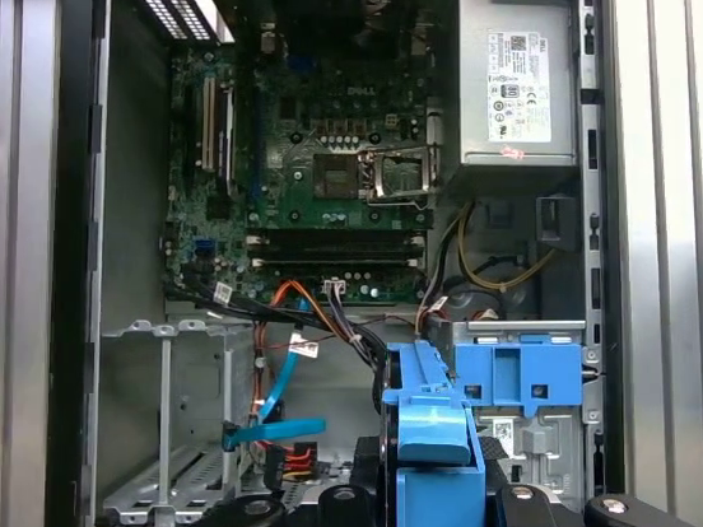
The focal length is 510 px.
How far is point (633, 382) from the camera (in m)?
0.494
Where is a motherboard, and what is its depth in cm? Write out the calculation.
Pixel: (302, 164)
Edges: (169, 170), (433, 182)
Size in pixels = sqrt((433 - 169)^2 + (182 - 170)^2) = 264 px
Real size ≈ 24.8 cm
Distance = focal length * real size / size in pixels = 510 * 24.8 / 264 = 47.9 cm
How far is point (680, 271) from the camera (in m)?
0.504
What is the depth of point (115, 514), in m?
0.318
